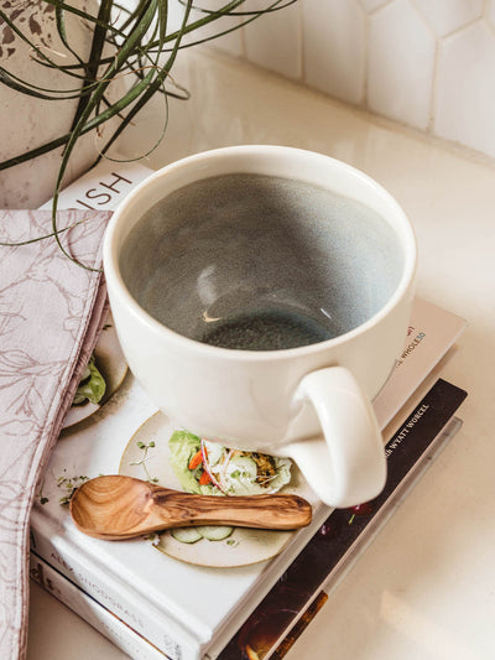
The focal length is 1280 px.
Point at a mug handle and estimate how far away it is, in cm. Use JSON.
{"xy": [342, 440], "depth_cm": 41.6}
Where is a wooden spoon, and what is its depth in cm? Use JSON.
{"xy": [175, 509], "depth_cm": 48.9}
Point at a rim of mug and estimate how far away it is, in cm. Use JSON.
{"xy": [244, 353], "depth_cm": 42.7}
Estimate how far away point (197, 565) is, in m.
0.477
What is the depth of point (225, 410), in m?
0.443
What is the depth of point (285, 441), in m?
0.458
